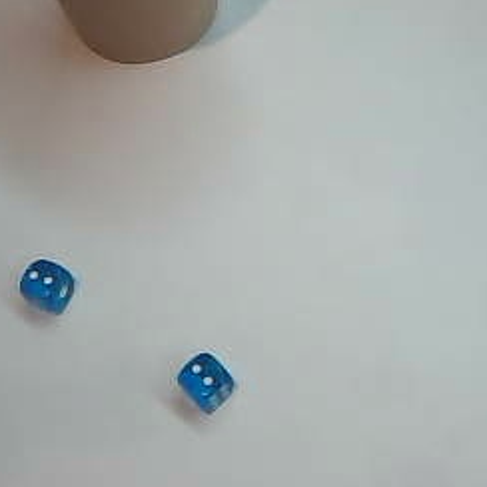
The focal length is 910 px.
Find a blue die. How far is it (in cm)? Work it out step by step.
Pixel: (206, 382)
Opposite edges: (187, 363), (224, 399)
Apparent size = √((224 − 187)² + (399 − 363)²) = 52 px
True size ≈ 1.4 cm
Distance = focal length × true size / apparent size = 910 × 1.4 / 52 = 24.5 cm
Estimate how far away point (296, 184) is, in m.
0.281
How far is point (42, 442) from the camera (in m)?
0.249
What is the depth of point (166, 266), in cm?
27.2
